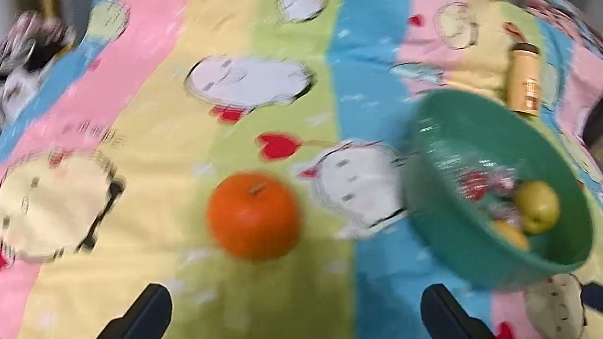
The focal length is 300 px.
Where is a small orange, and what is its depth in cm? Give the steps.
Position in the image: (254, 216)
Endpoints: (206, 216), (300, 216)
Size in the image = 300 - 206 = 94 px
Real size: about 6.1 cm
Distance = focal length * real size / size in the image = 300 * 6.1 / 94 = 19.5 cm
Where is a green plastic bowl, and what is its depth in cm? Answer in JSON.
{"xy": [454, 121], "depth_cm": 27.6}
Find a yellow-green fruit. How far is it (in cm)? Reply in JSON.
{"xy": [535, 198], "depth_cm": 22.3}
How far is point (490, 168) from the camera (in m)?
0.290
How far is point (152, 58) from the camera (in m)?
0.372
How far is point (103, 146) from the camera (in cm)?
24.9
